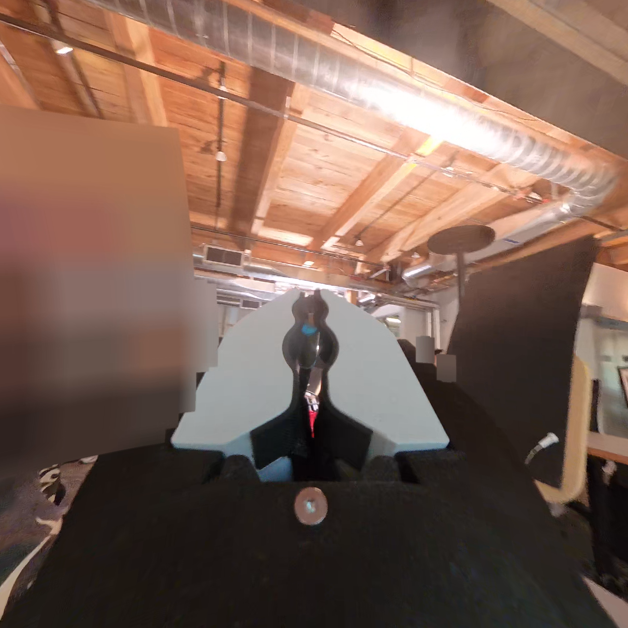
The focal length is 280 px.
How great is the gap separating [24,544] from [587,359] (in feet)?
19.981

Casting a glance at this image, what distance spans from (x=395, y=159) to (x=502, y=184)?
1284 millimetres

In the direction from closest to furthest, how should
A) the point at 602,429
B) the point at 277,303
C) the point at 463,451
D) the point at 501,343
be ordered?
the point at 463,451 < the point at 277,303 < the point at 501,343 < the point at 602,429

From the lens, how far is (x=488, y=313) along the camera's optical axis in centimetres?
65.9

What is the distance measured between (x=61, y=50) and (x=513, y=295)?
3511mm

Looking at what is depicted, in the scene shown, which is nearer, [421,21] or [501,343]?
[501,343]

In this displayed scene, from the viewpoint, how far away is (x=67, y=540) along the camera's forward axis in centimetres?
4.9

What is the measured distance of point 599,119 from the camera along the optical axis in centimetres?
167.1

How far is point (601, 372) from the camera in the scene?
4444 millimetres

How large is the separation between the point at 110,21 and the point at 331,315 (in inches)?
110.15

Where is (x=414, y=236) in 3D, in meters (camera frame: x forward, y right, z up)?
(4.595, 1.623, 1.262)

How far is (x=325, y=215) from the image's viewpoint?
15.321ft

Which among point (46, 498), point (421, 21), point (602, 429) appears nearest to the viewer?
point (46, 498)

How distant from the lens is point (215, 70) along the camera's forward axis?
239.5 centimetres

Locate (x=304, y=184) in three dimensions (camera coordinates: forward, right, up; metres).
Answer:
(3.909, -0.129, 1.801)

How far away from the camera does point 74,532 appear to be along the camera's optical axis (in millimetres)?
50

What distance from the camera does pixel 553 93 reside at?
1.551 meters

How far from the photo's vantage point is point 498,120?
1.936 meters

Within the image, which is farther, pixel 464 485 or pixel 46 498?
pixel 46 498

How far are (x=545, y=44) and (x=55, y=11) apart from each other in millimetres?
3326

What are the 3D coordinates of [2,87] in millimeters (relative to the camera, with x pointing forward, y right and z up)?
(2408, -2711, 1974)

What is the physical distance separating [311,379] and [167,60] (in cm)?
302.7
